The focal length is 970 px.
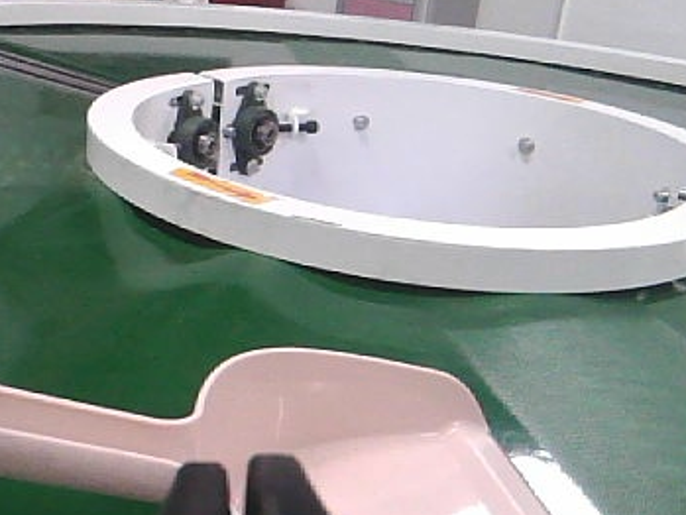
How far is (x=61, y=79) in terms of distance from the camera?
3.714 feet

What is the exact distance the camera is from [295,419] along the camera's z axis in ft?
1.388

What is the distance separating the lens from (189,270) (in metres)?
0.627

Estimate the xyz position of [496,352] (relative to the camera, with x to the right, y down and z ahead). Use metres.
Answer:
(0.088, 0.055, 0.573)

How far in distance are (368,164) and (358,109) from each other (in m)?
0.068

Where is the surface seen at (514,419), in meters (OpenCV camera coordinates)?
(0.085, 0.082, 0.501)

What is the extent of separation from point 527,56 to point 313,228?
113.2 cm

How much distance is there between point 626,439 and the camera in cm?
50.0

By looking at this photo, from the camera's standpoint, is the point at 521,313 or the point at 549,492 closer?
the point at 549,492

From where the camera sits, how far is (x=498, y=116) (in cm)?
117.9

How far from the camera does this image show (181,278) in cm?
61.2

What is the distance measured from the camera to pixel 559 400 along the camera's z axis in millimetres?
528

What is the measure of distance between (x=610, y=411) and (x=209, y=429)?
0.846ft

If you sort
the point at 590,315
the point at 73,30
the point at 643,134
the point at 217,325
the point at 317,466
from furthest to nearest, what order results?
the point at 73,30 > the point at 643,134 > the point at 590,315 > the point at 217,325 > the point at 317,466

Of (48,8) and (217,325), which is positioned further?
(48,8)

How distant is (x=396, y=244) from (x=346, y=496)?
0.825 feet

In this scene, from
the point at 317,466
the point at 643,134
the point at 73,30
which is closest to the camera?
the point at 317,466

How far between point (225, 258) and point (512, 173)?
59.9 cm

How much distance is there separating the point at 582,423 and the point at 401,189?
715 millimetres

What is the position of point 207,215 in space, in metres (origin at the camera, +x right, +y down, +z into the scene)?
(-0.094, -0.029, 0.665)

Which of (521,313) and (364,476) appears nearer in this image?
(364,476)

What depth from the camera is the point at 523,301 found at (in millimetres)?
650

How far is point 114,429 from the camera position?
12.16 inches
